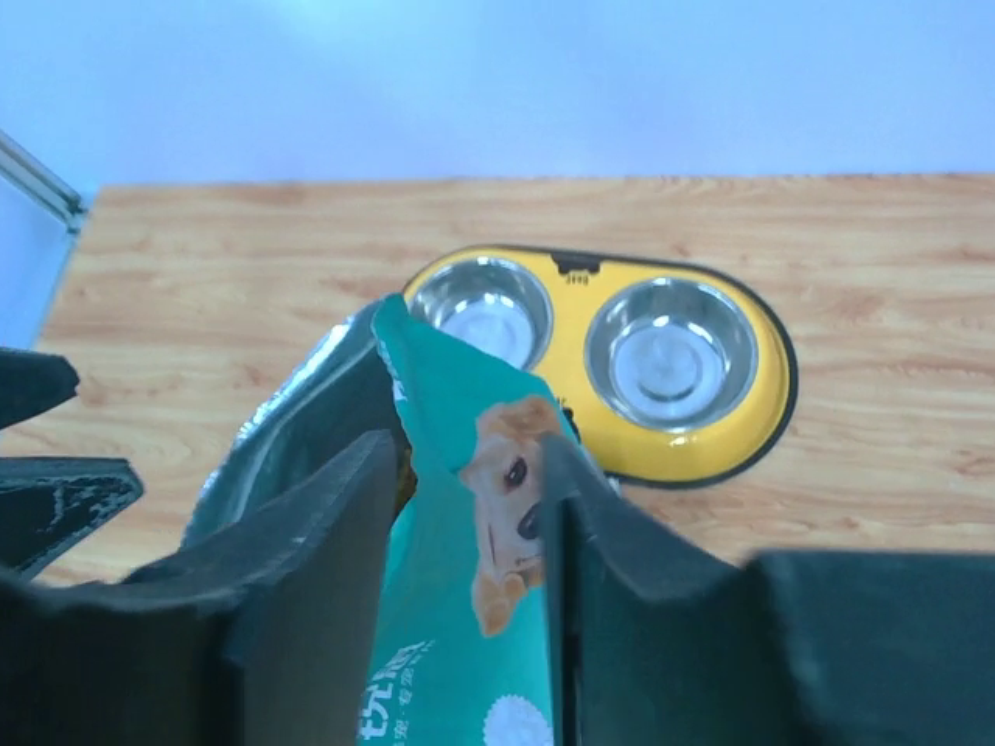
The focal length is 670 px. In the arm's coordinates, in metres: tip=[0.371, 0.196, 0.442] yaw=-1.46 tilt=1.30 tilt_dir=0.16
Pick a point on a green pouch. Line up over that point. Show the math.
Green pouch: pixel (456, 692)
Where the gripper would land: (584, 606)
Gap right in the picture ≈ -0.040 m
Gap up in the picture ≈ -0.054 m
Picture right, in the arm's axes = (cos(yaw), sin(yaw)) = (cos(-1.46), sin(-1.46)) = (0.111, -0.994)
Picture up, in the arm's axes = (-sin(yaw), cos(yaw)) = (0.994, 0.111)
Move = gap right × picture right + gap up × picture up = -0.040 × (0.111, -0.994) + (-0.054) × (0.994, 0.111) = (-0.058, 0.034) m
Target = tip + move = (0.371, 0.196) + (-0.058, 0.034) = (0.313, 0.230) m
Length of the move = √((-0.058)² + 0.034²) = 0.067 m
Lined up to begin with (within 0.02 m)? 0.067 ≥ 0.02, so no
